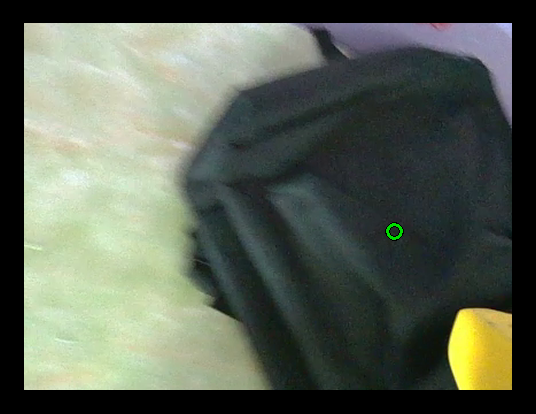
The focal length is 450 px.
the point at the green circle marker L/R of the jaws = right
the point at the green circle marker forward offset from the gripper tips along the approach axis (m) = 0.164
